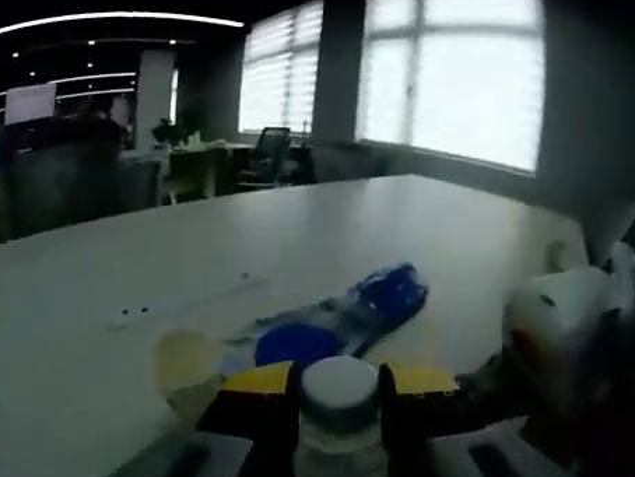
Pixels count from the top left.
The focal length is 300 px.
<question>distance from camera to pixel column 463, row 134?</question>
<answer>1.97m</answer>
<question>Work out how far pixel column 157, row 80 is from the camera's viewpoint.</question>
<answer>4.22m</answer>
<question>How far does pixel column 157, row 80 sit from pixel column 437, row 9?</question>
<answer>4.70m</answer>
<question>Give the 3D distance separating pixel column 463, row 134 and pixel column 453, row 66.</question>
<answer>0.58m</answer>
